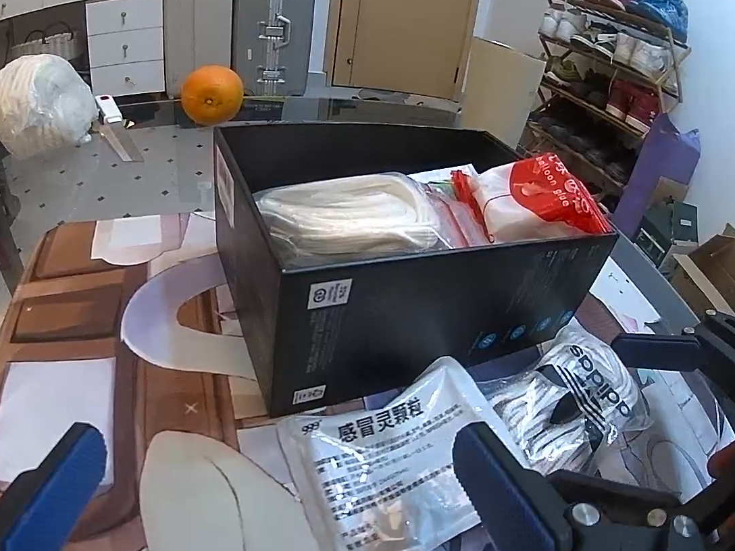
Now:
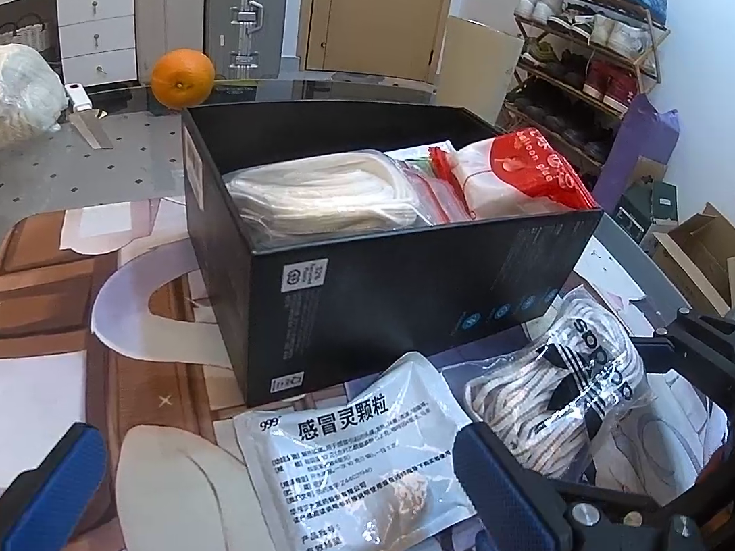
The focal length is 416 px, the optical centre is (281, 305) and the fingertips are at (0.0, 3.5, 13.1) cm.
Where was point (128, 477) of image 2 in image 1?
[153, 479]
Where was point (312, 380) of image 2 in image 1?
[333, 393]
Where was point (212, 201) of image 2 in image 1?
[242, 219]
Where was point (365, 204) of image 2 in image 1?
[389, 227]
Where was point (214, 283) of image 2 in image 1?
[242, 298]
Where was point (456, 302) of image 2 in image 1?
[473, 322]
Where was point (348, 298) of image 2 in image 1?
[370, 317]
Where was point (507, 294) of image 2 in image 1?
[523, 316]
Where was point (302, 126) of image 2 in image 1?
[329, 148]
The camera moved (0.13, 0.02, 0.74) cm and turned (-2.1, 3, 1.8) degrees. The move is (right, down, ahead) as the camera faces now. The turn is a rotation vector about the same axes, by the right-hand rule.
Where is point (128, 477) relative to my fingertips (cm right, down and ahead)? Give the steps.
In image 1: (153, 479)
Lens distortion: too large to triangulate
Depth: about 13.1 cm
Right of the camera: about -5.4 cm
Down from the camera: about 6.1 cm
Offset = (right, down, depth) - fingertips = (-5.4, 6.1, 13.1) - (0.0, 3.5, 13.1) = (-5.4, 2.6, 0.0) cm
Between the fingers? no
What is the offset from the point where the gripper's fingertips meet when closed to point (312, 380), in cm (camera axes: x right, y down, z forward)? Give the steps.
In image 1: (333, 393)
Lens distortion: small
With the camera's turn undone = (333, 393) rotated by (2.1, -3, -1.8) degrees = (313, 375)
Parallax in y = 375 - 380 = -5 px, too small to triangulate
Depth: about 15.5 cm
Right of the camera = (x - centre x) * depth / focal length = (312 - 281) * 15.5 / 416 = 1.2 cm
Down from the camera = (y - centre y) * depth / focal length = (380 - 305) * 15.5 / 416 = 2.8 cm
Offset = (right, down, depth) - fingertips = (1.2, 2.8, 15.5) - (0.0, 3.5, 13.1) = (1.2, -0.7, 2.4) cm
Between the fingers? no
